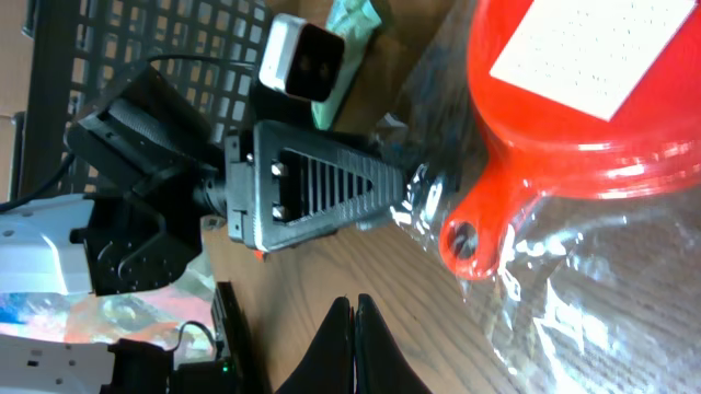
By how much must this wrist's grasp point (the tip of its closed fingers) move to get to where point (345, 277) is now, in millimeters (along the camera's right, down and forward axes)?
(-1, 35, 207)

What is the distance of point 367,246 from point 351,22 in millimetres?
195

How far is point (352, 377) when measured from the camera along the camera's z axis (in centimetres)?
7.0

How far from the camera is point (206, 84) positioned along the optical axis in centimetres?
48.6

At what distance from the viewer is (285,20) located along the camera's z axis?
18.9 centimetres

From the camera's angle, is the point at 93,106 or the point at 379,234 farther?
the point at 379,234

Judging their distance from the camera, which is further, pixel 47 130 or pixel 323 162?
pixel 47 130

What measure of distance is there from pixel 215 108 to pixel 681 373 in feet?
1.707

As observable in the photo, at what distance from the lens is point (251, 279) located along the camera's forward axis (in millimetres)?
527

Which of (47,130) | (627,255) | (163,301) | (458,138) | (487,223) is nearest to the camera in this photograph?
(627,255)

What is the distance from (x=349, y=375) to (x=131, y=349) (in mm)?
421

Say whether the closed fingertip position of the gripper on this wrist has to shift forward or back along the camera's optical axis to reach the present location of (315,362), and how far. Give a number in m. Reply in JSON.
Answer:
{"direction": "back", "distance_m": 0.035}

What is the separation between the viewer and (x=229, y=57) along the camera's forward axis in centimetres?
49.0

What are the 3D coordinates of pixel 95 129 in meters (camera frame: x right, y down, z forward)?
(-0.142, -0.037, 0.199)

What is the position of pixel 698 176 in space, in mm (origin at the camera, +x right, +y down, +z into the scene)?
(117, -6, 118)

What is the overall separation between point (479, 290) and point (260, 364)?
354mm

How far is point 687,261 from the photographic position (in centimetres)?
11.8

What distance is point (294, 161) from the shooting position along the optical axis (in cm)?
16.4

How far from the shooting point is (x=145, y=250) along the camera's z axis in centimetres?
23.3

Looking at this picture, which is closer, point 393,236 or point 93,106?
point 93,106

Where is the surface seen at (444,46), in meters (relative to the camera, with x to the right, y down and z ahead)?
(0.065, -0.100, 0.237)

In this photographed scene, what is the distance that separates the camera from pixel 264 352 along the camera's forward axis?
43.9cm

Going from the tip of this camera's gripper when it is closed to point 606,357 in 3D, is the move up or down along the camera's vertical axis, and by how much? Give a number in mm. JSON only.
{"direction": "down", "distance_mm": 26}

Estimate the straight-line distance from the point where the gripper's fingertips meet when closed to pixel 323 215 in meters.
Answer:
0.067

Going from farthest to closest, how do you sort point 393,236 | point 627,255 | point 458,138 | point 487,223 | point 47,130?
1. point 47,130
2. point 393,236
3. point 458,138
4. point 487,223
5. point 627,255

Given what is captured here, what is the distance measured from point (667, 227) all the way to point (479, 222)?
7.5cm

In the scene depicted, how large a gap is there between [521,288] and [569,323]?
2.4 centimetres
